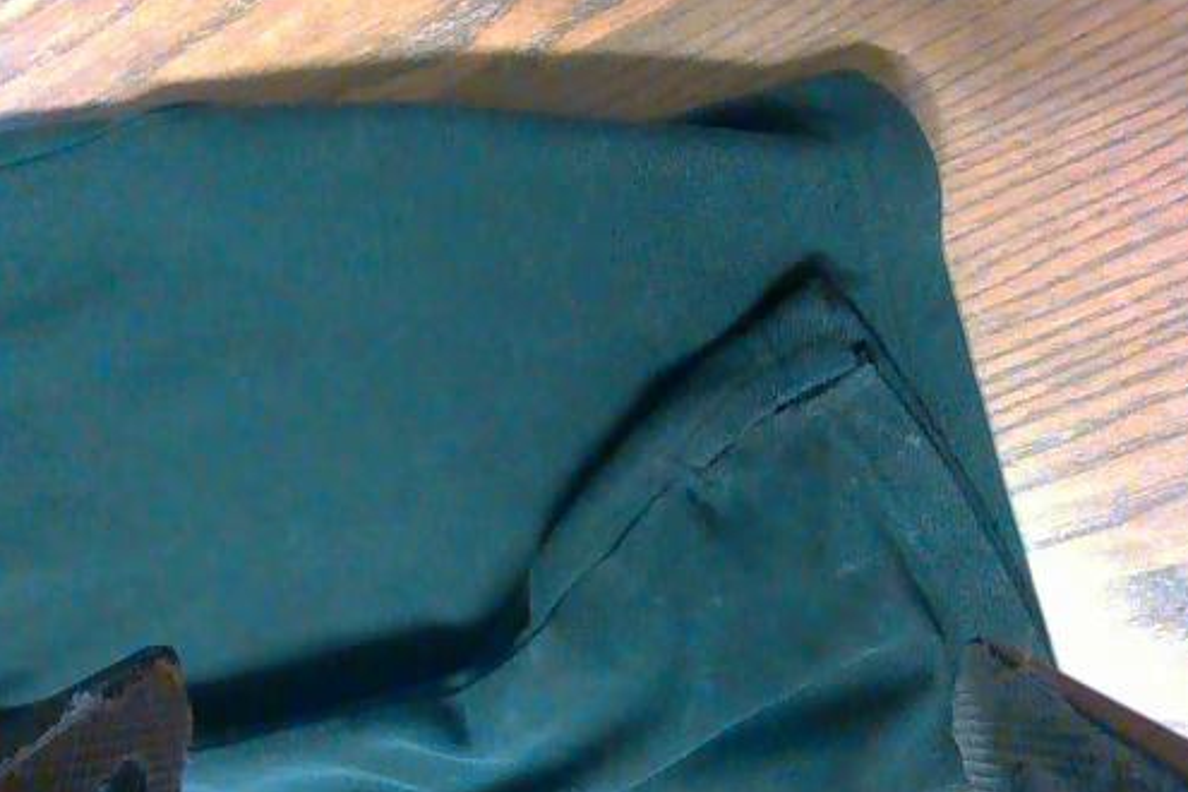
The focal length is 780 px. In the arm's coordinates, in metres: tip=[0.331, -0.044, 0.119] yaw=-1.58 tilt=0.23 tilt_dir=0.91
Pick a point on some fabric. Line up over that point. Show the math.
Fabric: pixel (445, 411)
Going straight down, the gripper lands at: (653, 419)
Offset right in the picture ≈ -0.062 m
Offset up in the picture ≈ -0.002 m
Picture right, in the arm's axes = (cos(yaw), sin(yaw)) = (cos(-1.58), sin(-1.58)) = (-0.009, -1.000)
Picture up, in the arm's axes = (-sin(yaw), cos(yaw)) = (1.000, -0.009)
Move = offset right × picture right + offset up × picture up = -0.062 × (-0.009, -1.000) + (-0.002) × (1.000, -0.009) = (-0.001, 0.062) m
Goal = tip + move = (0.331, -0.044) + (-0.001, 0.062) = (0.330, 0.018) m
Distance to move = √((-0.001)² + 0.062²) = 0.062 m
Lined up already (within 0.02 m)? 0.062 ≥ 0.02, so no
